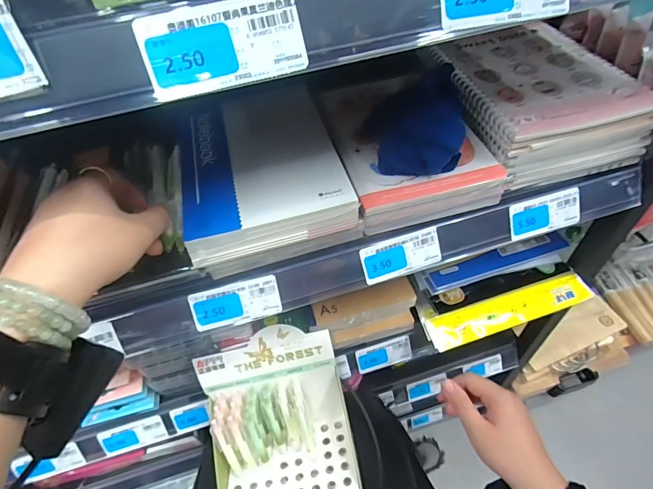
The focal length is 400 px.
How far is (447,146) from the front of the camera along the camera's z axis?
1.126ft

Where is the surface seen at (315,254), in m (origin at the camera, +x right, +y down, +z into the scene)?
(-0.011, 0.010, 0.387)

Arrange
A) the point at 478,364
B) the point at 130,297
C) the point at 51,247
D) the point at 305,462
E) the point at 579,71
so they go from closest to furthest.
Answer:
the point at 51,247, the point at 130,297, the point at 579,71, the point at 305,462, the point at 478,364

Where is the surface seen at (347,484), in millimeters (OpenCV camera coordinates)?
(24, 276, 455)

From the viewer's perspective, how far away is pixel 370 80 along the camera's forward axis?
1.577 ft

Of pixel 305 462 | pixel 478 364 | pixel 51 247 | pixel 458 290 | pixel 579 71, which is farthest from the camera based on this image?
pixel 478 364

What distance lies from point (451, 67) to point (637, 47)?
178mm

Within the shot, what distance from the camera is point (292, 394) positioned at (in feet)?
1.58

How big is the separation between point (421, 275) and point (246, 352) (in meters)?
0.26

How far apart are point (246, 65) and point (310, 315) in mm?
348

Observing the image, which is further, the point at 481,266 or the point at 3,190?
the point at 481,266

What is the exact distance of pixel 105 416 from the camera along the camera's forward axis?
491mm

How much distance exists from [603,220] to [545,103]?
198 mm

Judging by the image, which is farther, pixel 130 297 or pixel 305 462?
pixel 305 462

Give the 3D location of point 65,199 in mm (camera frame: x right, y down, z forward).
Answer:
(-167, -29, 254)

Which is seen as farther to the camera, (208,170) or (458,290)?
(458,290)

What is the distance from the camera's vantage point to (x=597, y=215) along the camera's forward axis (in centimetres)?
48.7

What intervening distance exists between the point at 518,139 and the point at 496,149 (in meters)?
0.03

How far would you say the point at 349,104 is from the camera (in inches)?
17.79

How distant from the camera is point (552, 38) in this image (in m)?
0.44

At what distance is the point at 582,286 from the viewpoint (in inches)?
21.13

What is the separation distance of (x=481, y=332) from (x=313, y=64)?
0.42 m

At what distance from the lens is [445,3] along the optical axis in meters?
0.21
